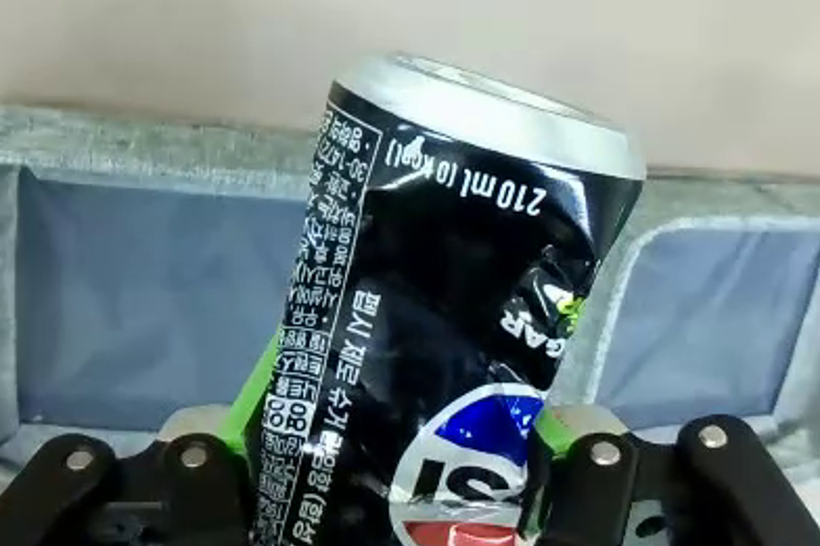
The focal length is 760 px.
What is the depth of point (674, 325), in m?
0.48
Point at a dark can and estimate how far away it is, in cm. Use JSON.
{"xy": [473, 197], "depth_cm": 10.0}
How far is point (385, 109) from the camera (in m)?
0.10
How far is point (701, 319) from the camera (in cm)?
48.2
